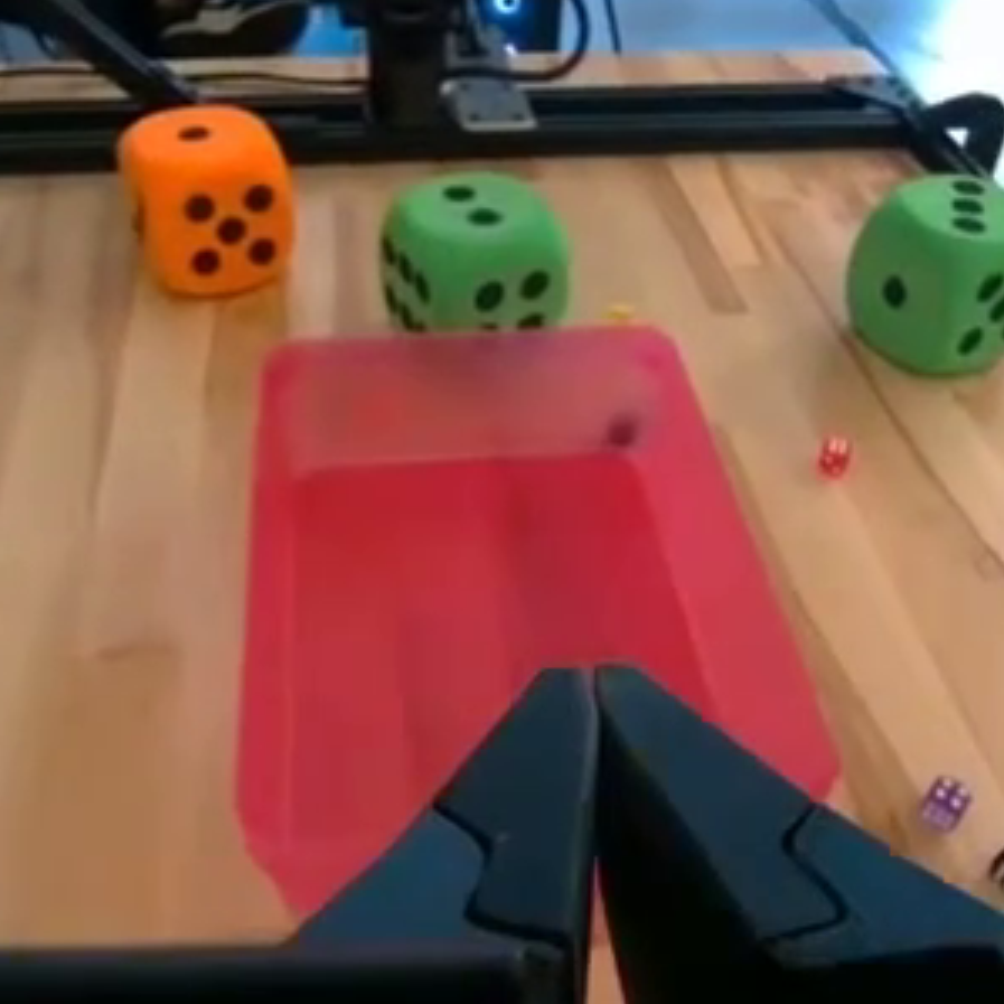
Q1. If the orange die at (203, 166) stays put and the bright green die at (958, 246) is nudged sideways toward it, is the bright green die at (958, 246) nudged left or right?
A1. left

Q2. To place a cup beside the bright green die at (958, 246) on the side away from the orange die at (203, 166), should it go left or right of the bright green die at (958, 246) in the image?
A2. right

